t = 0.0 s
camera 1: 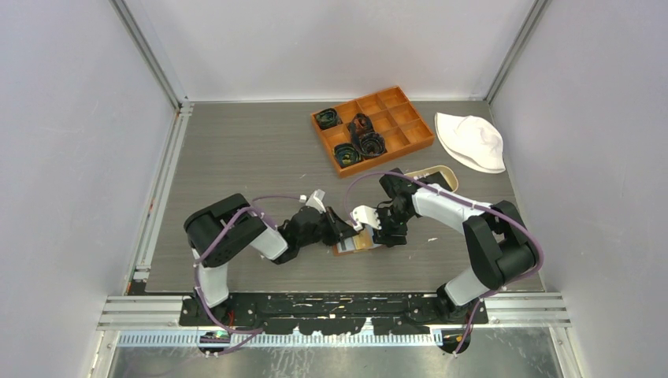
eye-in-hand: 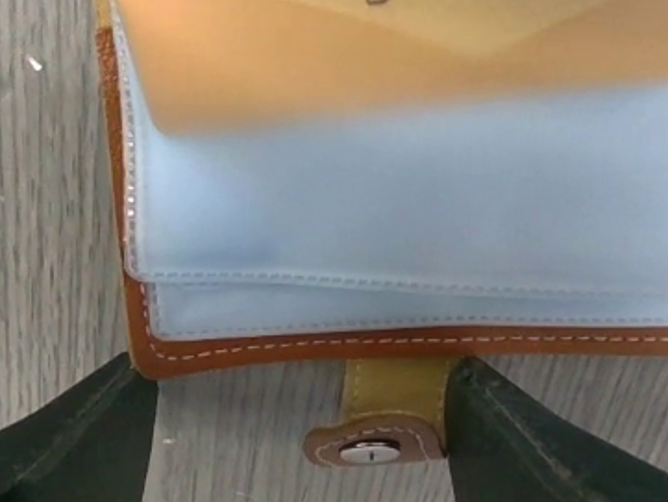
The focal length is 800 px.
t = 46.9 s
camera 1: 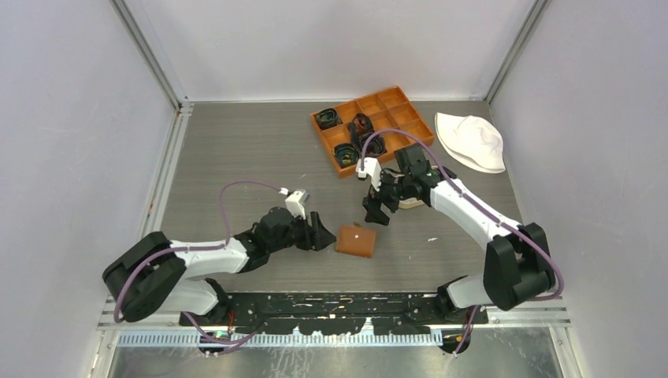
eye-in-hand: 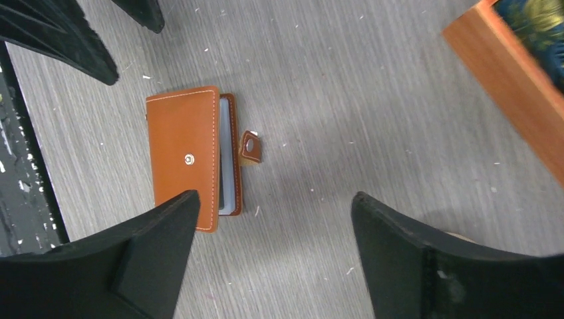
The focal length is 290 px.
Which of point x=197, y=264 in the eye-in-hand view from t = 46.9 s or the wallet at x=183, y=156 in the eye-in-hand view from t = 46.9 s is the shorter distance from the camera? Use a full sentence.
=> Comparing point x=197, y=264 in the eye-in-hand view from t = 46.9 s and the wallet at x=183, y=156 in the eye-in-hand view from t = 46.9 s, the smaller distance from the camera belongs to the wallet at x=183, y=156 in the eye-in-hand view from t = 46.9 s.
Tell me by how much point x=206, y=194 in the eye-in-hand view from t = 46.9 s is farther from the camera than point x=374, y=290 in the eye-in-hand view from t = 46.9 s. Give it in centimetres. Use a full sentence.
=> How much farther point x=206, y=194 in the eye-in-hand view from t = 46.9 s is than point x=374, y=290 in the eye-in-hand view from t = 46.9 s from the camera: 8.6 cm.
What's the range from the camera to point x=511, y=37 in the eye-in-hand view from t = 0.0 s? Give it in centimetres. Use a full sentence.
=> Point x=511, y=37 in the eye-in-hand view from t = 0.0 s is at a depth of 11.1 cm.
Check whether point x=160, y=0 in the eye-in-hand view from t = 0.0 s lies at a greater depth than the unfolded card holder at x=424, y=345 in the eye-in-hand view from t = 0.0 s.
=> no
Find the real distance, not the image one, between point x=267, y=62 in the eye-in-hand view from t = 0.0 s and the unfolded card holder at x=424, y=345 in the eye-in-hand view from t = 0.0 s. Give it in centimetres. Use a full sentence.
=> The estimated distance from the unfolded card holder at x=424, y=345 in the eye-in-hand view from t = 0.0 s to point x=267, y=62 in the eye-in-hand view from t = 0.0 s is 5.4 cm.
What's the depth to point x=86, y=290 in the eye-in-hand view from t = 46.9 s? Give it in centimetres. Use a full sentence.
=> The scene depth at point x=86, y=290 in the eye-in-hand view from t = 46.9 s is 6.3 cm.
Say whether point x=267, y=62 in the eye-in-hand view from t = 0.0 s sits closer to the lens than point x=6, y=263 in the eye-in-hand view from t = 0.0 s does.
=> yes
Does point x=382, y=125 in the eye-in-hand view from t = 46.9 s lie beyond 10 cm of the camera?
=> yes
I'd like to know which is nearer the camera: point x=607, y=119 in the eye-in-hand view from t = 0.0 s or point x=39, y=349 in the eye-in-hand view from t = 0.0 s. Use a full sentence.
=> Of point x=607, y=119 in the eye-in-hand view from t = 0.0 s and point x=39, y=349 in the eye-in-hand view from t = 0.0 s, the lower depth value goes to point x=607, y=119 in the eye-in-hand view from t = 0.0 s.
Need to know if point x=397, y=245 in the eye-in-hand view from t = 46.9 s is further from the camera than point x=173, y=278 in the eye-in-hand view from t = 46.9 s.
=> no
